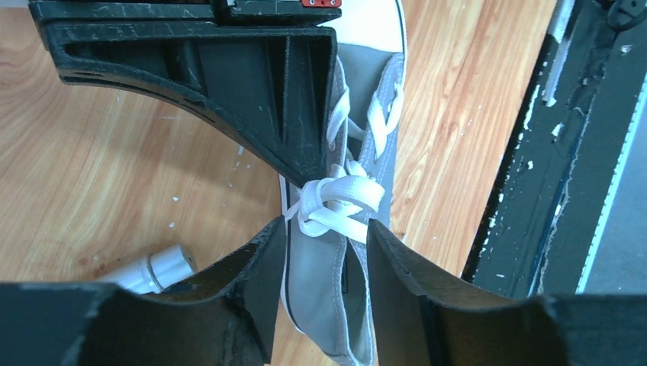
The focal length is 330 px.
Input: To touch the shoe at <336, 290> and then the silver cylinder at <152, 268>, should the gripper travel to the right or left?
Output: Left
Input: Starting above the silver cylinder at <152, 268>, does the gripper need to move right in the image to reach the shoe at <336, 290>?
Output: Yes
